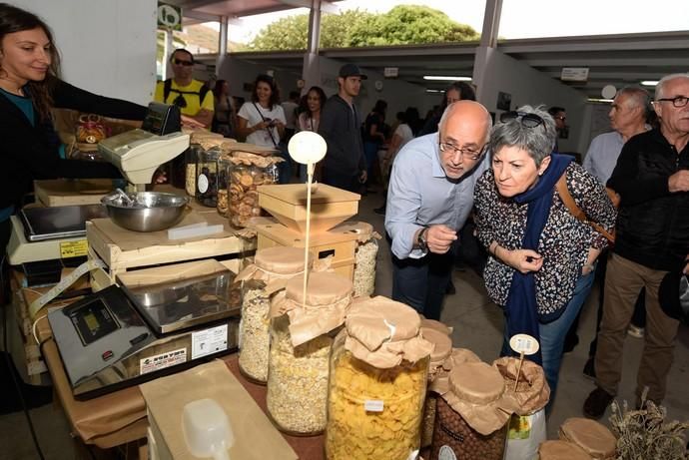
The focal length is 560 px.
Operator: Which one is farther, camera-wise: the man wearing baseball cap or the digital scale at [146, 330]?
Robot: The man wearing baseball cap.
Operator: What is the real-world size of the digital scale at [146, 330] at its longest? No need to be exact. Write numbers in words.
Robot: Forty-four centimetres.
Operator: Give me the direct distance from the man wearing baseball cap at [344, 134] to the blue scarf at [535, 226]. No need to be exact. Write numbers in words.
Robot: Two hundred five centimetres.
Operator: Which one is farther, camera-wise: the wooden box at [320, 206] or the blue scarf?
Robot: The blue scarf.
